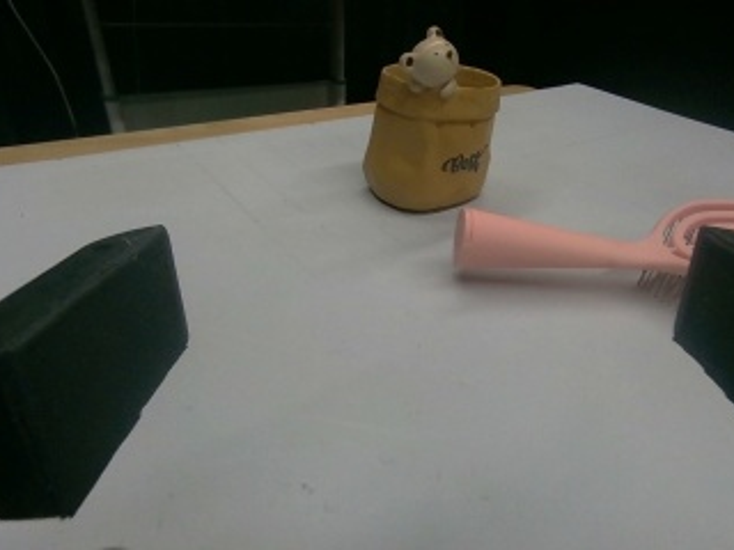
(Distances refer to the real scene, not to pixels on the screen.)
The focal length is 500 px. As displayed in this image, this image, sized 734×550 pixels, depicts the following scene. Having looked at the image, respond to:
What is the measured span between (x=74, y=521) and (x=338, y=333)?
10.9 centimetres

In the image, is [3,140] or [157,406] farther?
[3,140]

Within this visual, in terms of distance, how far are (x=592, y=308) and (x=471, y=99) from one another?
136 mm

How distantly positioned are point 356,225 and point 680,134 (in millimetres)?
397

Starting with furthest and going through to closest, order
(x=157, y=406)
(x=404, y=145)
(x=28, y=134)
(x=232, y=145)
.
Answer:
(x=28, y=134), (x=232, y=145), (x=404, y=145), (x=157, y=406)

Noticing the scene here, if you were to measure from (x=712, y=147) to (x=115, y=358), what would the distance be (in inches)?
21.67

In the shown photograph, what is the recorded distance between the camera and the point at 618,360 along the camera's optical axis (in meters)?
0.208

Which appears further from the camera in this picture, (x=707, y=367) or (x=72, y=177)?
(x=72, y=177)

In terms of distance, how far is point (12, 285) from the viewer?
0.764 ft

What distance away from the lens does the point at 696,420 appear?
0.181 meters

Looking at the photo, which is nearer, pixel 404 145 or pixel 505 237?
pixel 505 237

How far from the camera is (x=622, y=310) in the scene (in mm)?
238

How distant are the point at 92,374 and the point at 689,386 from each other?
0.708 ft

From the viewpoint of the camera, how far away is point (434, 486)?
156 mm

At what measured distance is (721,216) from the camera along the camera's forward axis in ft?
0.828

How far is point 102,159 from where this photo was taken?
0.362 metres

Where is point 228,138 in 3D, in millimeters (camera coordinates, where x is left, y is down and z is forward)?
(112, -111, 412)

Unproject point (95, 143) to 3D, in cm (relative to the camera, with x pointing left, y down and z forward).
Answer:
(22.6, -11.0, 43.0)

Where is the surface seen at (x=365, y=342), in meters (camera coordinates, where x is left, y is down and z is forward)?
(0.000, 0.029, 0.212)

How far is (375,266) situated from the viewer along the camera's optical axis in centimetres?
26.1

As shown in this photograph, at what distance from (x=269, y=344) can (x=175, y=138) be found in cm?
29.8

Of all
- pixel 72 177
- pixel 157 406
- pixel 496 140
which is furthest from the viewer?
pixel 496 140

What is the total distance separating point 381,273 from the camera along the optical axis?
0.840ft
